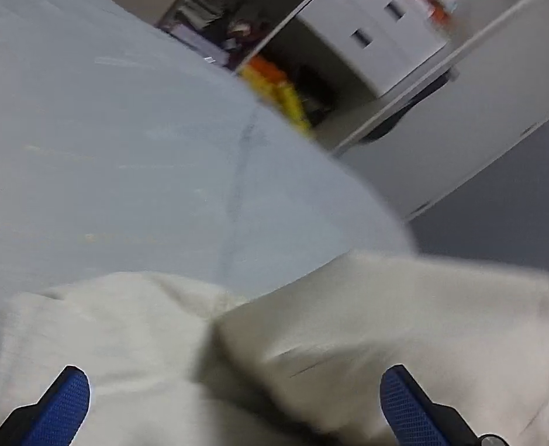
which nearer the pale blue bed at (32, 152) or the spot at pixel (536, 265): the pale blue bed at (32, 152)
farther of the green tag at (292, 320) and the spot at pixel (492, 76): green tag not visible
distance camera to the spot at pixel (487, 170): 2.105 metres
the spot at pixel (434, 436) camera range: 0.073 metres
